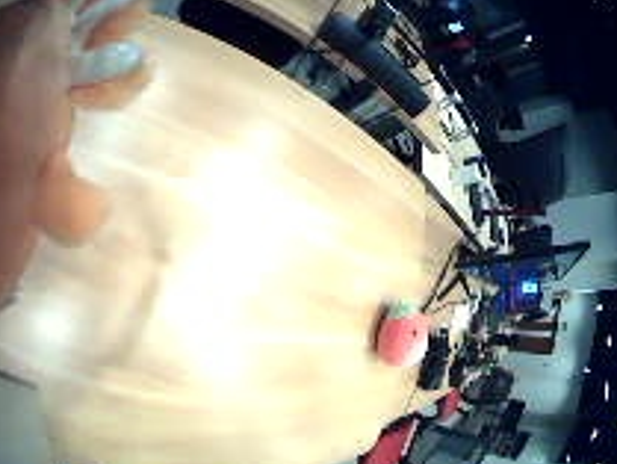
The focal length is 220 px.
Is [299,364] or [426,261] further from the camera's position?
[426,261]

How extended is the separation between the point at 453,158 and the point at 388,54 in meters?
0.717

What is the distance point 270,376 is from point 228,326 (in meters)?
0.105

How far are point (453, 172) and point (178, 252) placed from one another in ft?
3.275

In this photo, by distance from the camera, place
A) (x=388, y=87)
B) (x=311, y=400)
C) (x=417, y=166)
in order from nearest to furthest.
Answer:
(x=311, y=400), (x=388, y=87), (x=417, y=166)

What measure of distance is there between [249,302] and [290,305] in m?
0.065

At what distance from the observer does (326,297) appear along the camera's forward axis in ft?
1.168

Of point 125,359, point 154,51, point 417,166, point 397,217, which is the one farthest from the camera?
point 417,166

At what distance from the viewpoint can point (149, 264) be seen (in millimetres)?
212

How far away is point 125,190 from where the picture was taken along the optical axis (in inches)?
7.83

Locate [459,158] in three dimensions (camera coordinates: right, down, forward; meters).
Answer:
(0.734, -0.336, 0.917)

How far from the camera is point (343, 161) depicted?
407 mm

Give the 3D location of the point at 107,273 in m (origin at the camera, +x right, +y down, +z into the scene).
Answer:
(-0.221, 0.051, 0.183)

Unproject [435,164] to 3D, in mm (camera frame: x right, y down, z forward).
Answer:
(483, -244, 750)

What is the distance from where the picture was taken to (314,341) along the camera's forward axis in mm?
337

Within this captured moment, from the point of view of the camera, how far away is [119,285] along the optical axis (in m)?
0.190

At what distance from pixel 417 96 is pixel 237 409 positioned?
2.117ft

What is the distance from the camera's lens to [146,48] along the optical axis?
0.201m

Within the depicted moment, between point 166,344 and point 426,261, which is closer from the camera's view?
point 166,344

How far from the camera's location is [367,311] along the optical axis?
0.412 meters

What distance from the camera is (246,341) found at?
274 millimetres

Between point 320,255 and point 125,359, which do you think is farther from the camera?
point 320,255

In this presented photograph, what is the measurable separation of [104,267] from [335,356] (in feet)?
1.208
